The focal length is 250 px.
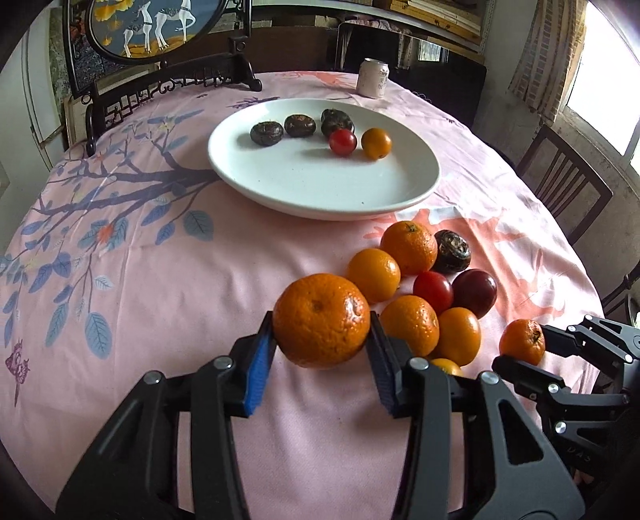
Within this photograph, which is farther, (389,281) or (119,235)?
(119,235)

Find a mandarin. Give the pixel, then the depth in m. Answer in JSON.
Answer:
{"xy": [321, 319], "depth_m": 0.096}

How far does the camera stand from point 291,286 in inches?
4.28

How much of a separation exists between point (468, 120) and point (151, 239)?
1.722 meters

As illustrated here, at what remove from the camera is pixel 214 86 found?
0.426m

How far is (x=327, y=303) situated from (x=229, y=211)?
0.147m

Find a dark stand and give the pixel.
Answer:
[160,52]

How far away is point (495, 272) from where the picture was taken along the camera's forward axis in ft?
0.635

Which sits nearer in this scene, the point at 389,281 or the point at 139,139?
the point at 389,281

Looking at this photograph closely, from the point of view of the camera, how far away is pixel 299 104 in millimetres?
310

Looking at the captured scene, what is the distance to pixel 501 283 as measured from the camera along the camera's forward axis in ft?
0.616

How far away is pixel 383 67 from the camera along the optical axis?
402 mm

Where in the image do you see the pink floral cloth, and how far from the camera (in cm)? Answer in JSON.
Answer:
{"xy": [120, 260], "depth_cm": 16.1}

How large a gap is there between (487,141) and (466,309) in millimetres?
1655

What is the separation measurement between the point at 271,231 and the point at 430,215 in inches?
6.09

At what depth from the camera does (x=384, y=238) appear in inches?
6.90

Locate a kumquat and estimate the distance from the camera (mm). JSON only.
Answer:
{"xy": [376, 143], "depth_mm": 252}

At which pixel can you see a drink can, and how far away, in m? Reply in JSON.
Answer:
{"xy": [373, 78], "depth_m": 0.420}

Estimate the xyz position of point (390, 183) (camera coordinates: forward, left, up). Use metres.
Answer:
(0.247, -0.075, 0.075)

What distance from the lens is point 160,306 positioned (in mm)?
146

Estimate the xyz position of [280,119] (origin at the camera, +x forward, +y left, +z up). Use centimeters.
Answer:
(29.9, 5.5, 18.5)

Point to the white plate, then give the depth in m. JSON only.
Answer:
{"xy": [320, 188], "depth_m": 0.228}

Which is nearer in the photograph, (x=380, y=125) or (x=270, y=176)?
(x=270, y=176)
